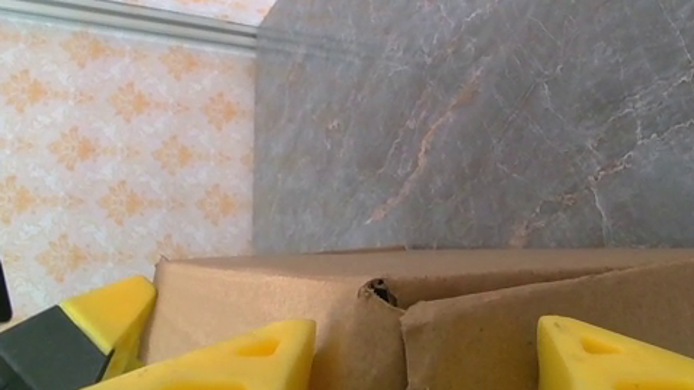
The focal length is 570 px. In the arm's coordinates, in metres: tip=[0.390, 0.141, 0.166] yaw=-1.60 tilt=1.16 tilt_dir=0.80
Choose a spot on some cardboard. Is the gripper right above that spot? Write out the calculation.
Cardboard: pixel (425, 379)
Where the gripper would land: (431, 344)
Offset right in the picture ≈ 0.011 m
Offset up in the picture ≈ -0.004 m
Picture right, in the arm's axes = (cos(yaw), sin(yaw)) = (cos(-1.60), sin(-1.60)) = (-0.029, -1.000)
Picture up, in the arm's axes = (-sin(yaw), cos(yaw)) = (1.000, -0.029)
Move = offset right × picture right + offset up × picture up = 0.011 × (-0.029, -1.000) + (-0.004) × (1.000, -0.029) = (-0.004, -0.011) m
Goal = tip + move = (0.390, 0.141) + (-0.004, -0.011) = (0.386, 0.130) m
Length of the move = √((-0.004)² + (-0.011)²) = 0.012 m
Lined up (within 0.02 m)? 0.012 < 0.02, so yes
